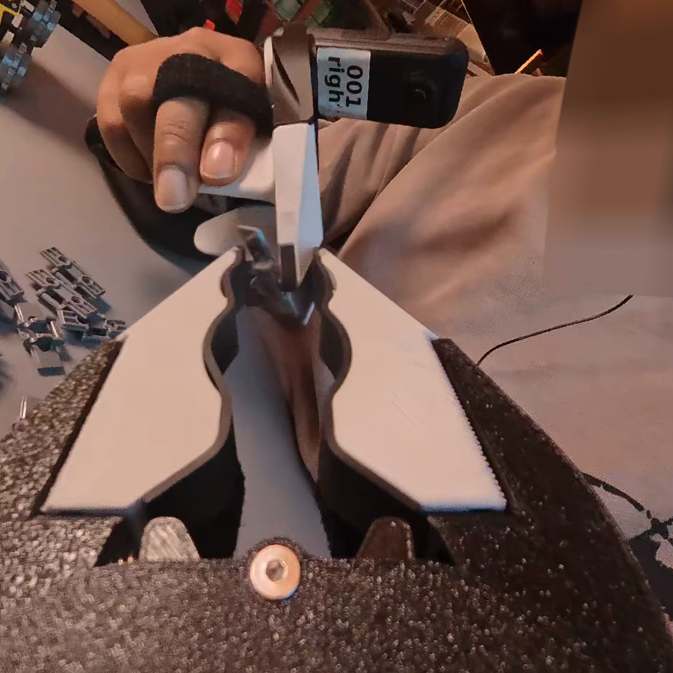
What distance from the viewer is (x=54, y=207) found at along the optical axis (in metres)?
0.250

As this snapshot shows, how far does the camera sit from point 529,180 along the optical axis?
0.968ft

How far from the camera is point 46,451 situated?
67mm

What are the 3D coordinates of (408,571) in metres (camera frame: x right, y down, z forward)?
(0.008, 0.028, 0.056)

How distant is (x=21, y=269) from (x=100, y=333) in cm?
5.1

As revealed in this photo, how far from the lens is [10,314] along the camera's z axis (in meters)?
0.178

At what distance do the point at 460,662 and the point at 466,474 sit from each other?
2.7 centimetres

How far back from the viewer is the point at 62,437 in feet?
0.229

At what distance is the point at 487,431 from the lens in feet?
0.263

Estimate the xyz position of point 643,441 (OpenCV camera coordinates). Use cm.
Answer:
(14.8, 4.9, 23.6)

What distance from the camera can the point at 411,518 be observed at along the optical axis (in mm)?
68

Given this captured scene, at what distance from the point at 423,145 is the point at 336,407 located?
339 mm

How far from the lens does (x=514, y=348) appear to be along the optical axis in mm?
264

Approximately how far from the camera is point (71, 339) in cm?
20.2

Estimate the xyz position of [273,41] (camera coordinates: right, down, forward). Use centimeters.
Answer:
(-2.8, -12.9, 17.4)
